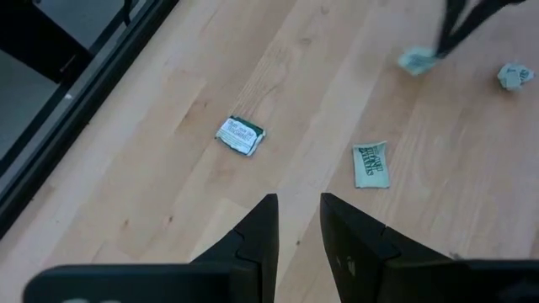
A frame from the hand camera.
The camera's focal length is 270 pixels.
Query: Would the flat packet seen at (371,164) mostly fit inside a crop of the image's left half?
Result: No
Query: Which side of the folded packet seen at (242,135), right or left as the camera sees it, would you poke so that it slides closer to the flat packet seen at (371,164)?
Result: Left
